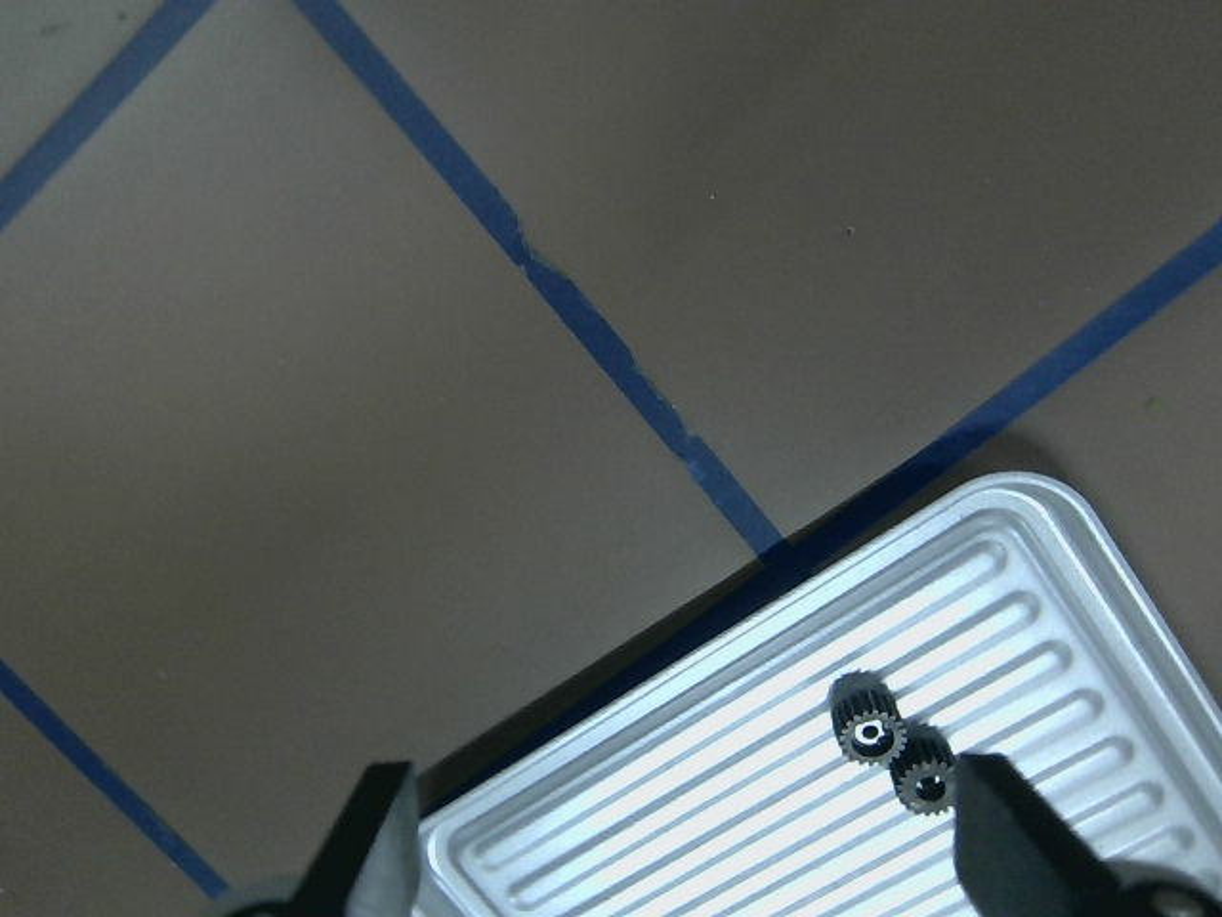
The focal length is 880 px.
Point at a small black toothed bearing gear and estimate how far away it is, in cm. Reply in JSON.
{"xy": [867, 725], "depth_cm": 28.0}
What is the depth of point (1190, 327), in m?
0.250
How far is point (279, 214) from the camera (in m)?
0.261
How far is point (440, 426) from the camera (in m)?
0.274
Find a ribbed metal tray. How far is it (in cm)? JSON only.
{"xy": [707, 797], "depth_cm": 29.6}
